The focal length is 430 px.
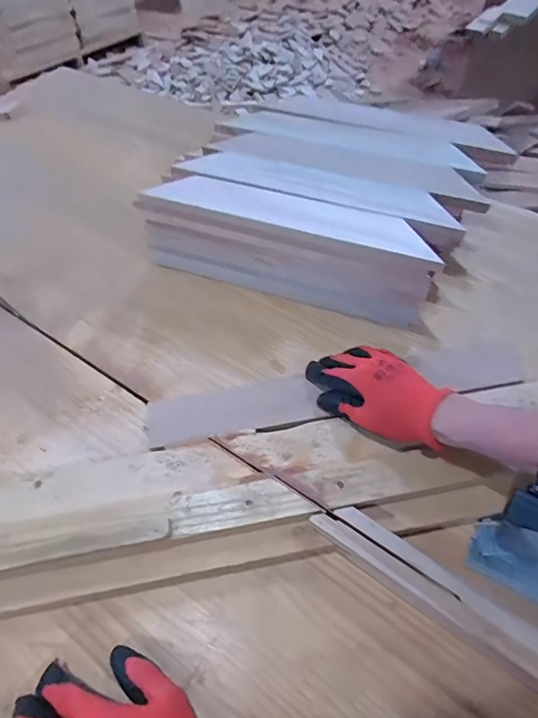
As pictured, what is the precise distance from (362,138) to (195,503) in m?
0.530

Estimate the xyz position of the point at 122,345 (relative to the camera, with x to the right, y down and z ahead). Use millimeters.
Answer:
(-199, -18, 589)

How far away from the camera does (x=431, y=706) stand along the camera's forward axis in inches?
14.14

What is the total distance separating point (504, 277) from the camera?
0.637 m

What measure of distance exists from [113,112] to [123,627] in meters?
1.064

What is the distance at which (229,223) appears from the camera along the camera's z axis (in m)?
0.555

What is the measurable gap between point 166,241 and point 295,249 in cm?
20.1

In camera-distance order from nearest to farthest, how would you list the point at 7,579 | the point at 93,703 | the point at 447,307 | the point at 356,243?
the point at 93,703
the point at 7,579
the point at 356,243
the point at 447,307

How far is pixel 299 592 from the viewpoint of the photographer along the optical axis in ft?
1.358

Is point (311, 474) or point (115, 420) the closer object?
point (311, 474)

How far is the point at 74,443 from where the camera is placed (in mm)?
515

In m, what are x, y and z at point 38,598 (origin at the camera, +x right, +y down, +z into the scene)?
(-0.212, 0.220, 0.398)

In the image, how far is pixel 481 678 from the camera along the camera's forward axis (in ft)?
1.208

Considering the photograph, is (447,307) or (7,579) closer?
(7,579)

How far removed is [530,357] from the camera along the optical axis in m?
0.555

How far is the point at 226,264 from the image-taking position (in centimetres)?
62.3

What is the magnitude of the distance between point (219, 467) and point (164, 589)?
0.411ft

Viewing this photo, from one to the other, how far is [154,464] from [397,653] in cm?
29.2

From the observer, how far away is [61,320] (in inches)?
24.81

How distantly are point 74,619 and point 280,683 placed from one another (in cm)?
20.2

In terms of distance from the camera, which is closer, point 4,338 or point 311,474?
point 311,474

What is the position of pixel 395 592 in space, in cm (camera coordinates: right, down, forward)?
(11.9, 21.9, 40.8)

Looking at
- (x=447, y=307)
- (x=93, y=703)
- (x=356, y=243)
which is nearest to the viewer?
(x=93, y=703)
